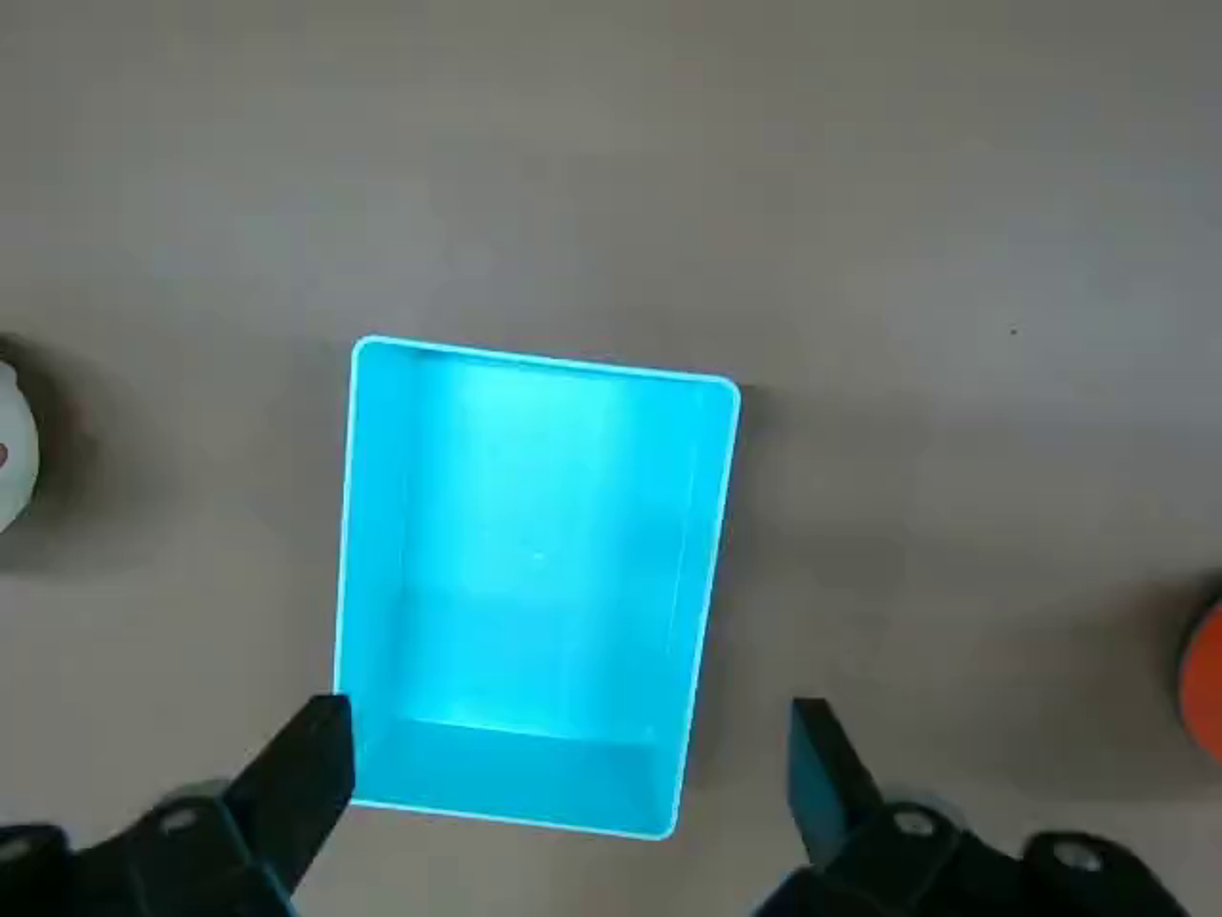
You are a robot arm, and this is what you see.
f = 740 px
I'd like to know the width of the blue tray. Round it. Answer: 10 in wide.
